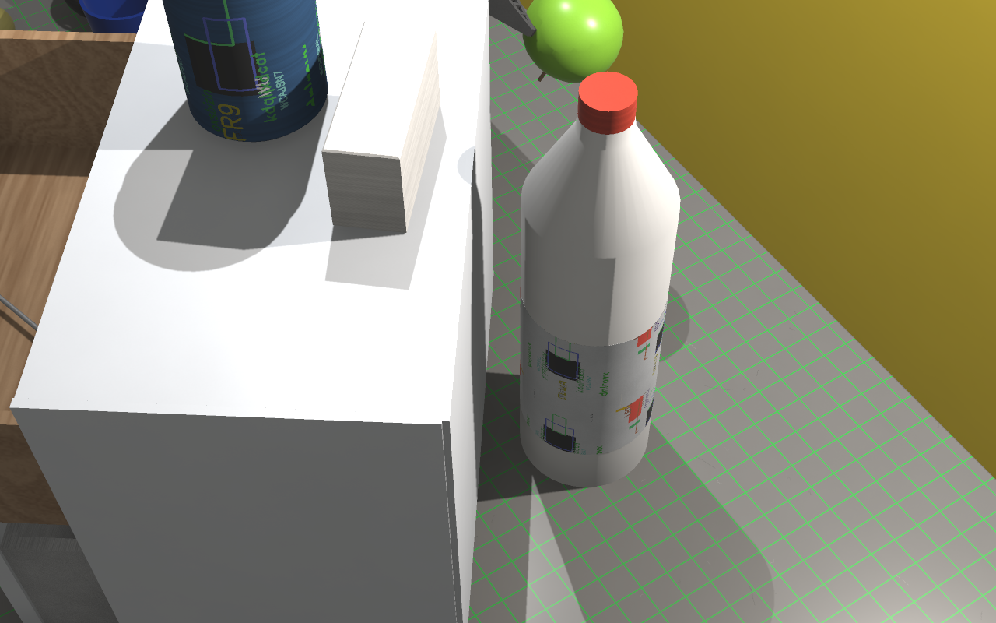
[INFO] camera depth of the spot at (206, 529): 71.3 cm
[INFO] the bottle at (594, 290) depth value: 74.4 cm
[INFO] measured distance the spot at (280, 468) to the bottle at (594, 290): 19.9 cm
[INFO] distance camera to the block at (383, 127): 67.0 cm
